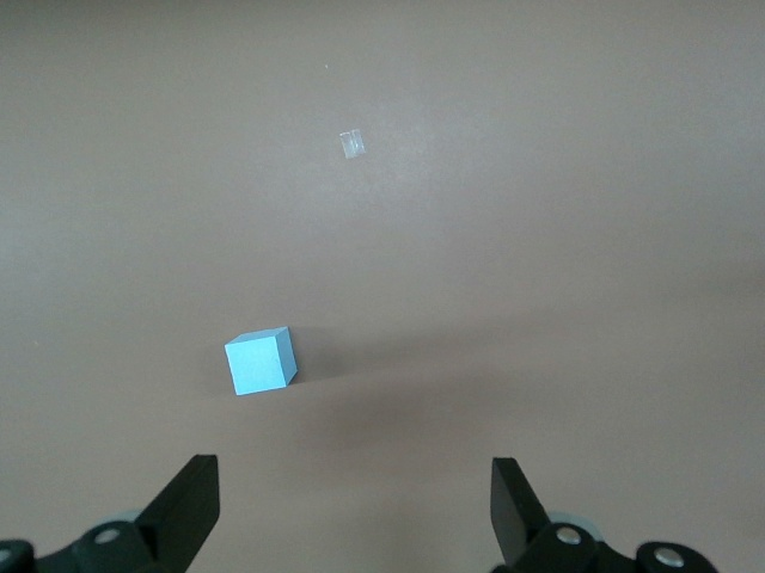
[request] Give the distance from the end effector fingertips to the blue block at (x=261, y=357). Answer in centimeters. Roughly is fine.
[reply] 38 cm
